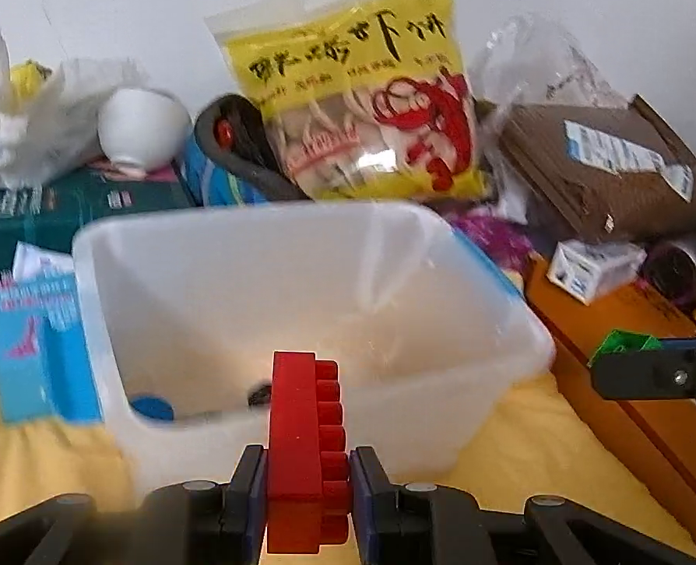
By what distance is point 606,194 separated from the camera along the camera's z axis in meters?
0.511

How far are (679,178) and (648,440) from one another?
27.8 cm

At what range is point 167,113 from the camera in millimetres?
537

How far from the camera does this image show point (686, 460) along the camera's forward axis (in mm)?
404

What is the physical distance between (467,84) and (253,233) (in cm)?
35.6

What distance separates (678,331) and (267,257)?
393 millimetres

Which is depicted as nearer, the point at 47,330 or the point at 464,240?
the point at 47,330

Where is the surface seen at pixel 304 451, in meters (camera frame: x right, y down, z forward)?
(-0.011, 0.042, 0.140)

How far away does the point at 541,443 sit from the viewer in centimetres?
46.0

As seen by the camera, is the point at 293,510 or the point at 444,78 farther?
the point at 444,78

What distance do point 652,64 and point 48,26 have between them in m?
0.817

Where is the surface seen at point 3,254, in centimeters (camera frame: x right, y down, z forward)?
(-30.4, -3.0, 45.0)

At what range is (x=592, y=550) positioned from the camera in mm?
82

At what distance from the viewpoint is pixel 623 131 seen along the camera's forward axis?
0.627 m

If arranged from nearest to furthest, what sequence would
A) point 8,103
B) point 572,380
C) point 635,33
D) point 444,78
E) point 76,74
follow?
point 8,103
point 76,74
point 572,380
point 444,78
point 635,33

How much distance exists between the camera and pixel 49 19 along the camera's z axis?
0.523 m

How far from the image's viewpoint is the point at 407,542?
0.097 metres

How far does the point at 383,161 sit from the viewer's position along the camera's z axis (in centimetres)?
57.5

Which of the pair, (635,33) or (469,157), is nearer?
(469,157)

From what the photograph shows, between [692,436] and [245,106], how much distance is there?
1.795 feet

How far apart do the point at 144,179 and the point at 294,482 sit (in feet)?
1.630

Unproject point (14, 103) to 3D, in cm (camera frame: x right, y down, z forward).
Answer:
(-27.6, -15.6, 41.3)

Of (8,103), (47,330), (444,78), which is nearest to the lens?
(47,330)
